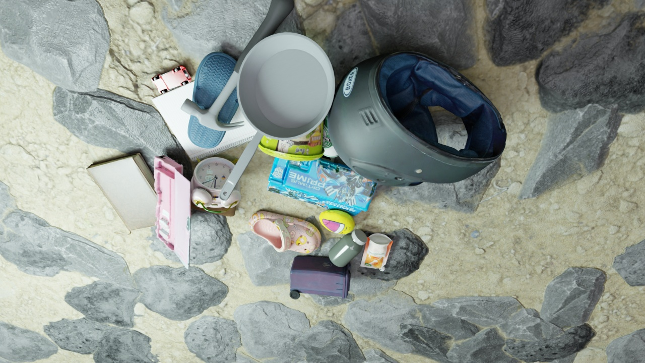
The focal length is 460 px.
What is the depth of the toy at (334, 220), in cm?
117.1
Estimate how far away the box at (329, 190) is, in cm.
109.7
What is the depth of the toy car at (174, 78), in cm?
100.5
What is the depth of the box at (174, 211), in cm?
111.2
